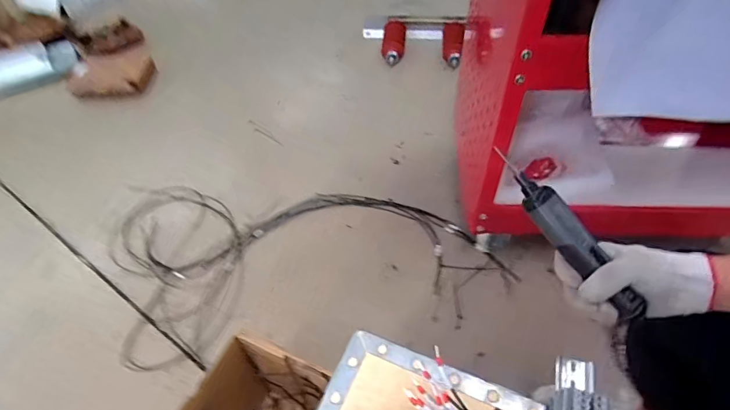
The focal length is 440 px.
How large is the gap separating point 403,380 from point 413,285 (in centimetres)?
54.3

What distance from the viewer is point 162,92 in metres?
1.670

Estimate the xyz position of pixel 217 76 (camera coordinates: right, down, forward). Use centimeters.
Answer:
(-52.3, -45.3, 154.8)

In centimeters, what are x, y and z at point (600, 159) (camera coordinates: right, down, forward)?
(56.5, -10.8, 105.2)

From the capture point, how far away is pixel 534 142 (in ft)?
3.040

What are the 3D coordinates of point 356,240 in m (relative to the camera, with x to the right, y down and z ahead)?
(-0.021, 0.088, 1.084)

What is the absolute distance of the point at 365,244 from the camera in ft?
3.534

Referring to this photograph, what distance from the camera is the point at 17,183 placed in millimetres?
1270

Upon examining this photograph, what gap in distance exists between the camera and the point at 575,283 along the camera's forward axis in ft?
1.436

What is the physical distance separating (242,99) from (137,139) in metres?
0.369

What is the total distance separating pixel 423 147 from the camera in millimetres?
1319

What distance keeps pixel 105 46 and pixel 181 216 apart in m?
1.063

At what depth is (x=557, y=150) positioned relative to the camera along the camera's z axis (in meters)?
1.025

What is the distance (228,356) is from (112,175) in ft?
2.800

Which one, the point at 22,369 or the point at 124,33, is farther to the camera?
the point at 124,33

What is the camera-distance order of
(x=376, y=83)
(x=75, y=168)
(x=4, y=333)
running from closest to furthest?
(x=4, y=333) → (x=75, y=168) → (x=376, y=83)

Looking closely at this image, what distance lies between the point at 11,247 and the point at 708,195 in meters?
1.677

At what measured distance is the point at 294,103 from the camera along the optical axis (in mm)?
1549

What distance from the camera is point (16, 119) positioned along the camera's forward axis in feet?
4.728

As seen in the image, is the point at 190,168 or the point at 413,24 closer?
the point at 190,168

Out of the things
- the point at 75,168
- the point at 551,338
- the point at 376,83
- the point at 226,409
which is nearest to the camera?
the point at 226,409

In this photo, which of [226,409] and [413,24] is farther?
[413,24]

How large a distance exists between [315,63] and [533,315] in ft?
3.525
